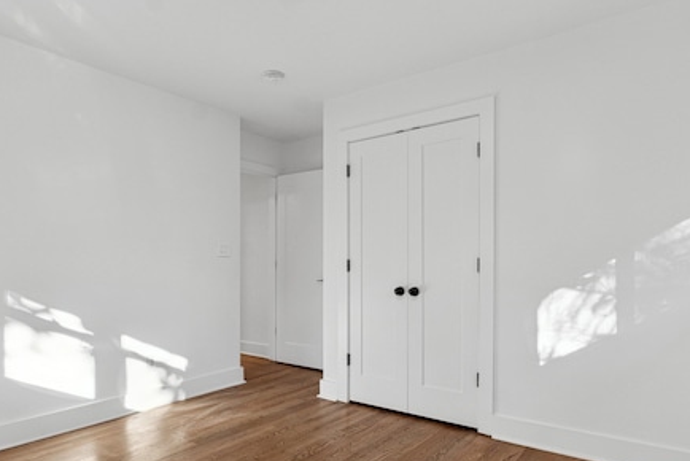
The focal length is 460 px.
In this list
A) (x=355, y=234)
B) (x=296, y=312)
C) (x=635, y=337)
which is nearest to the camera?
(x=635, y=337)

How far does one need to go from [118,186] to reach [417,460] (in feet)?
9.56

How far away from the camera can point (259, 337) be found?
5.70m

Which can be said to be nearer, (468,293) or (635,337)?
(635,337)

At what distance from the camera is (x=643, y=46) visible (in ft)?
9.23

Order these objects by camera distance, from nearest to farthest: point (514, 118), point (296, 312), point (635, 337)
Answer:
point (635, 337) → point (514, 118) → point (296, 312)

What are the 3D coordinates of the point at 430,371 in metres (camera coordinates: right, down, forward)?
(0.63, 1.07, 3.47)

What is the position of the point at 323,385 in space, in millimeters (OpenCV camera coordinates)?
(-196, 1378, 4023)

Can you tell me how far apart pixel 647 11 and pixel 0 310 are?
14.0 feet

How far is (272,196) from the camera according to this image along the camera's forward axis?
5.56 meters

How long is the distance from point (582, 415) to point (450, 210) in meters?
1.56

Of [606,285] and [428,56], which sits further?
[428,56]

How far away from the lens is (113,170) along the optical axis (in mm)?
3542

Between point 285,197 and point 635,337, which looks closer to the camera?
point 635,337

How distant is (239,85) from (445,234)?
80.4 inches

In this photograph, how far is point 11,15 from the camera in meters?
2.71

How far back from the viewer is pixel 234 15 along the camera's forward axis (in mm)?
2770

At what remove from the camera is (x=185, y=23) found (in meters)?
2.84

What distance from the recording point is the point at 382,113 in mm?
3839

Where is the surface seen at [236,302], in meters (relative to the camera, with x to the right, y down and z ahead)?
(-1.08, 0.72, 4.48)

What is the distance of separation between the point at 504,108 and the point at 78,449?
3.58m

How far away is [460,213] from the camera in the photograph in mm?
3402

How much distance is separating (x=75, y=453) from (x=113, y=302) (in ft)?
3.70
